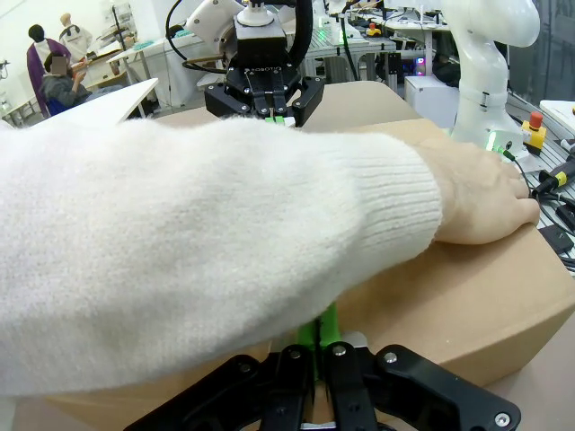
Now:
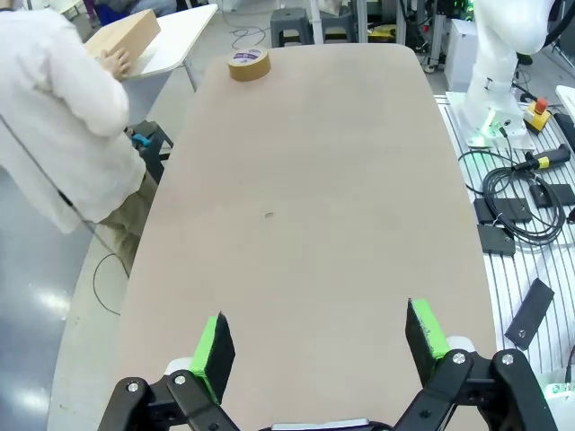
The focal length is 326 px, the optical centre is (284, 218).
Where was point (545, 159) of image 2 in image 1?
[562, 174]
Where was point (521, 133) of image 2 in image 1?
[524, 155]
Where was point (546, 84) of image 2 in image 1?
hidden
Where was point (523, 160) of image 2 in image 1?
[536, 183]
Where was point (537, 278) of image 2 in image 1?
out of view
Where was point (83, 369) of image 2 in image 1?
out of view
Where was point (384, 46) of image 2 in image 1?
[350, 83]
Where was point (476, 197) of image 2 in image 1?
hidden
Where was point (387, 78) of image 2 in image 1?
[364, 111]
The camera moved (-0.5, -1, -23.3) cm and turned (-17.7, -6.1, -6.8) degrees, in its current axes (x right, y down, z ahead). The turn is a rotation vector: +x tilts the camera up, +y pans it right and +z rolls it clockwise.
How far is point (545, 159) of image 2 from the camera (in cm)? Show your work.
In image 1: (562, 174)
Lens distortion: too large to triangulate
Depth: about 64.9 cm
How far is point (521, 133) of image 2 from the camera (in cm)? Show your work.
In image 1: (524, 155)
Lens distortion: too large to triangulate
Depth: about 73.4 cm
